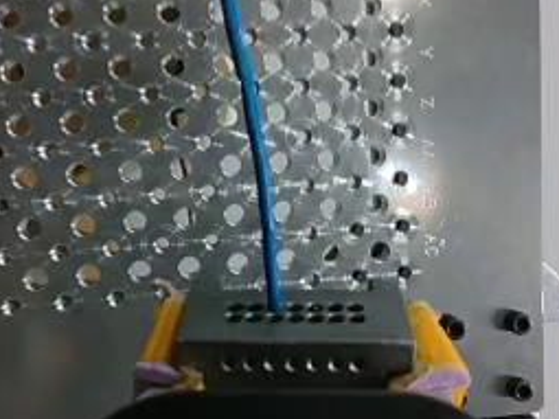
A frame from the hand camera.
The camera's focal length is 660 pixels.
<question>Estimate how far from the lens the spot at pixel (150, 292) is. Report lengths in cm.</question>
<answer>around 26.7 cm</answer>
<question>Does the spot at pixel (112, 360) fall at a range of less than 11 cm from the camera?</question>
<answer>no</answer>
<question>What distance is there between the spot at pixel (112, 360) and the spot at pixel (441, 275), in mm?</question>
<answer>around 142 mm</answer>
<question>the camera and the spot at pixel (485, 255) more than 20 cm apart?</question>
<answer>yes</answer>
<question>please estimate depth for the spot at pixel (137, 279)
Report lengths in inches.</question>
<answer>around 10.5 in</answer>
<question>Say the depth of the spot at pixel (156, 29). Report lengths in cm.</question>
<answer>around 25.8 cm</answer>
